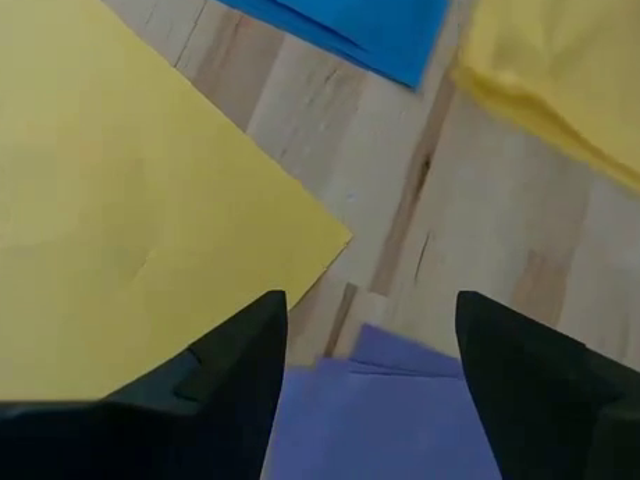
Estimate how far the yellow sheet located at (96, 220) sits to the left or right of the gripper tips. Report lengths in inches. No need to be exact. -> 4 to the left
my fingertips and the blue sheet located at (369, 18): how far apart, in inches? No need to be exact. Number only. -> 7
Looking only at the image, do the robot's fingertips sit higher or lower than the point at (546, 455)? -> higher
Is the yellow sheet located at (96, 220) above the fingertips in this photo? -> yes
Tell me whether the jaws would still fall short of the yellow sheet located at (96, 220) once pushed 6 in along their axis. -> no
